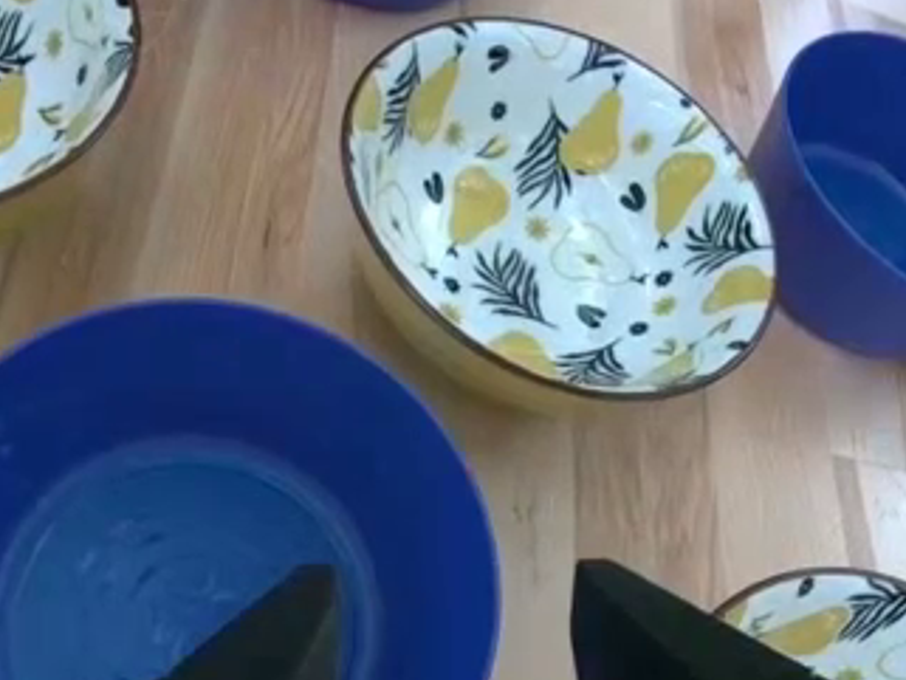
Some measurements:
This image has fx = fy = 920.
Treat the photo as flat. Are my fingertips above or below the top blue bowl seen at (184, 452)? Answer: Below.
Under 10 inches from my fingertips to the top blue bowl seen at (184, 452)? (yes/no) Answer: Yes.
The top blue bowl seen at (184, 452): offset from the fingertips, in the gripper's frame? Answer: 2.4 inches to the left, 0.9 inches down and 4.6 inches forward.
